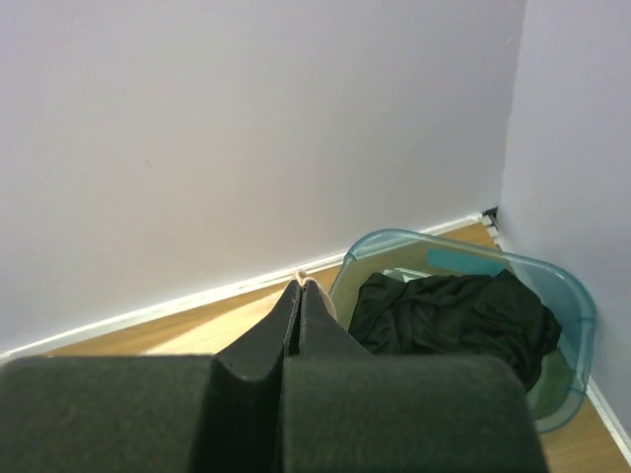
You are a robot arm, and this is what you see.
What distance is pixel (x=21, y=17) from the camera at?
A) 10.9 inches
B) 16.0 inches
Answer: B)
Estimate, in the real 3D scene, the distance from pixel (x=446, y=305) to pixel (x=601, y=45).
A) 8.6 inches
B) 15.4 inches
C) 27.5 inches
Answer: B)
How big is the depth gap between pixel (x=271, y=241) and pixel (x=613, y=170)?
A) 7.9 inches
B) 12.4 inches
Answer: B)
Which is farther from the spot the photo was taken from, pixel (x=601, y=45) or pixel (x=446, y=305)?
A) pixel (x=446, y=305)
B) pixel (x=601, y=45)
Answer: A)
From the camera's point of view, which is nearer: pixel (x=64, y=119) or pixel (x=366, y=271)?
A) pixel (x=64, y=119)
B) pixel (x=366, y=271)
Answer: A)
Length of the straight line joining pixel (x=271, y=241) and pixel (x=64, y=119)?
A) 6.3 inches
B) 9.6 inches
C) 14.6 inches
Answer: C)
